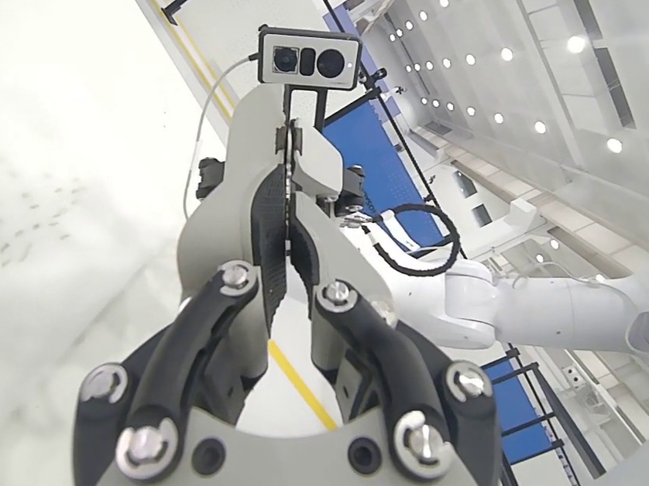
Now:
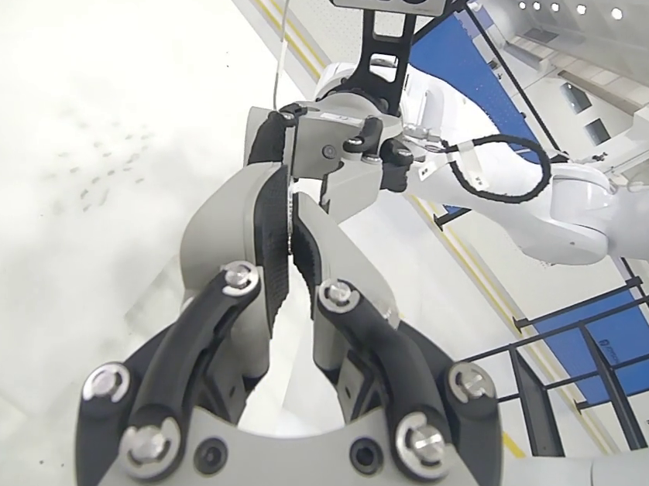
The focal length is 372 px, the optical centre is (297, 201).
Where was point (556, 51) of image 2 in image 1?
[450, 143]
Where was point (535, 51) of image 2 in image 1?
[433, 141]
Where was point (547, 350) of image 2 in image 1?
hidden
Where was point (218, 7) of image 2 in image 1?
[160, 68]
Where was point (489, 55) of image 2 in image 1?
[396, 139]
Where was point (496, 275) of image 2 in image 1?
hidden
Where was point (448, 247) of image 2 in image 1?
hidden
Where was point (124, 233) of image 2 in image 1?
[43, 292]
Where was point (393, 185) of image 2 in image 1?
hidden
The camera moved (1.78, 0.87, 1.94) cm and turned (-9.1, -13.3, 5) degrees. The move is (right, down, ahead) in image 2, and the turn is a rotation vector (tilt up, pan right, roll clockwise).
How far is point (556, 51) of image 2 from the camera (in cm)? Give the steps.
In image 1: (450, 143)
Lens distortion: too large to triangulate
Depth by eye ≈ 573.5 cm
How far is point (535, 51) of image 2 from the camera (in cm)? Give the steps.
In image 1: (433, 141)
Lens distortion: too large to triangulate
Depth by eye ≈ 577.2 cm
